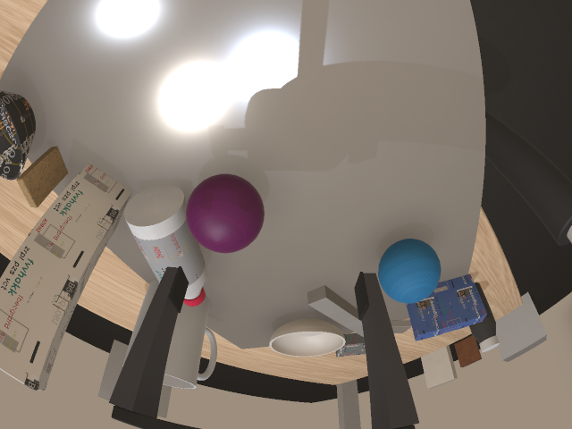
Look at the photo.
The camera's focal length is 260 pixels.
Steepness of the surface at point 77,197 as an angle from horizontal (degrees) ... 90
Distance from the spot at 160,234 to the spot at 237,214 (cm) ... 6.8
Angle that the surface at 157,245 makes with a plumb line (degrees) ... 75
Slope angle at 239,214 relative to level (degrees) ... 50
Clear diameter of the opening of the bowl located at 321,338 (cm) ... 11.2
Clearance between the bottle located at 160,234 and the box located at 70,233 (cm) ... 1.1
